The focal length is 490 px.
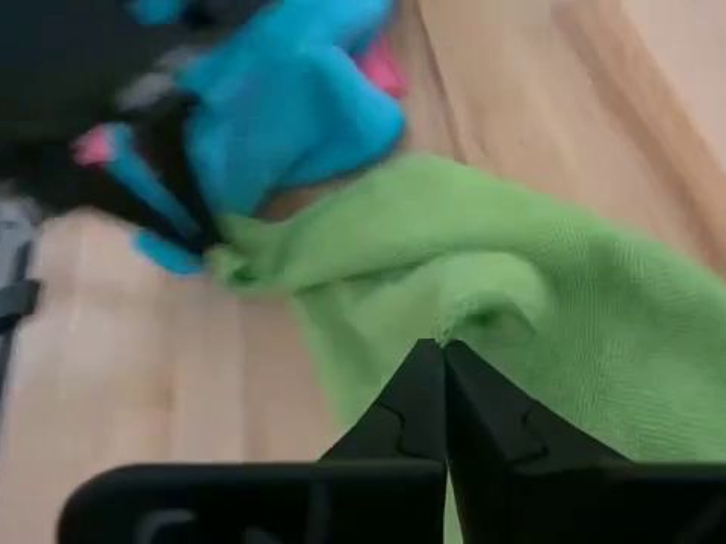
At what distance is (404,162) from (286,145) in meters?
0.064

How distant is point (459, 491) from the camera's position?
0.086 metres

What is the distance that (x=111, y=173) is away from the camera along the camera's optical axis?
191mm

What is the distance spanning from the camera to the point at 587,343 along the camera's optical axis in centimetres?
17.4

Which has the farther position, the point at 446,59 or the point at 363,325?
the point at 446,59

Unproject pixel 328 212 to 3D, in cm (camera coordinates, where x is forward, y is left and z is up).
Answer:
(24.0, 1.6, 2.9)

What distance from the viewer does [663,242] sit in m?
0.182

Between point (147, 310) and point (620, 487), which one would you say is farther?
point (147, 310)

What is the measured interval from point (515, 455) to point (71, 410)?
0.320m

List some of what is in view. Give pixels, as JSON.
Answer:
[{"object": "green towel", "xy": [484, 296]}]

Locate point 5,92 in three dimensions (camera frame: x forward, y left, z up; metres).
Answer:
(0.168, 0.115, 0.058)

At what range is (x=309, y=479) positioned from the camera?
1.41 inches

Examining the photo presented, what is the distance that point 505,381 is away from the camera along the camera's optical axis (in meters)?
0.082

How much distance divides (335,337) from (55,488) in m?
0.193

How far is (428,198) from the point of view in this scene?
0.710 feet

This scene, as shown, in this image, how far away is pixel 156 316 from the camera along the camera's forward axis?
0.304m

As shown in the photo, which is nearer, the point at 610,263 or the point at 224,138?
the point at 610,263

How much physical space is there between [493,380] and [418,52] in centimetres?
25.2
